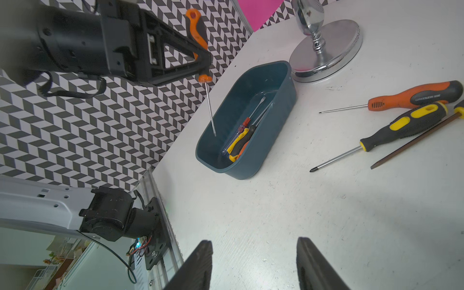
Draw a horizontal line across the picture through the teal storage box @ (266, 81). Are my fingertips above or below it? The fingertips appear below the teal storage box @ (266, 81) in the picture.
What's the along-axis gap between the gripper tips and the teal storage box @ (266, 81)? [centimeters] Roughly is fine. Close to 34 centimeters.
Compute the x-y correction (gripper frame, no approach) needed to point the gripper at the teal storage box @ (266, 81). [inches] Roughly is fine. The in-plane displacement from the gripper axis to the teal storage box @ (266, 81) amounts to 2 inches to the right and 2 inches up.
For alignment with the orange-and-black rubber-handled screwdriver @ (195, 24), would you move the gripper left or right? Left, that's it.
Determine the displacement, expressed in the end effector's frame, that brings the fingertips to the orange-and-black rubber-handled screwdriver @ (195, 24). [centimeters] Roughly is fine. The TCP reaches the orange-and-black rubber-handled screwdriver @ (195, 24) after a tool-frame translation of 6 centimeters to the left, 13 centimeters up and 18 centimeters forward.
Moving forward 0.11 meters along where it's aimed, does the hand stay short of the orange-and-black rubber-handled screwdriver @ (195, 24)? Yes.
